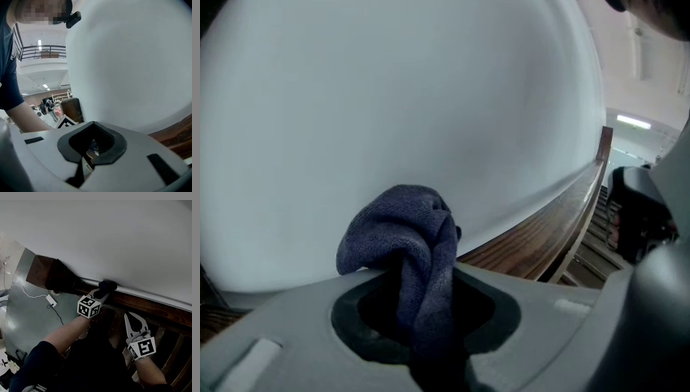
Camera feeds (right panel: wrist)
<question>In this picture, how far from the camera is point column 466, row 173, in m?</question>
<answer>Around 0.148 m</answer>
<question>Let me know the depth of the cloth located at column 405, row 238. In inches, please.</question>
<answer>Around 3.3 in</answer>
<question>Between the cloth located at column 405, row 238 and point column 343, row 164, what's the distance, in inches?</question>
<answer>Around 2.8 in</answer>
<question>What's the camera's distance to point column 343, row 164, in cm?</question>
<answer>Around 8.4 cm</answer>
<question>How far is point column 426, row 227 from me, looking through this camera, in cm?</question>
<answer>Around 9.4 cm</answer>
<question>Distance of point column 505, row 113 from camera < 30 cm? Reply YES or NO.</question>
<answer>YES</answer>
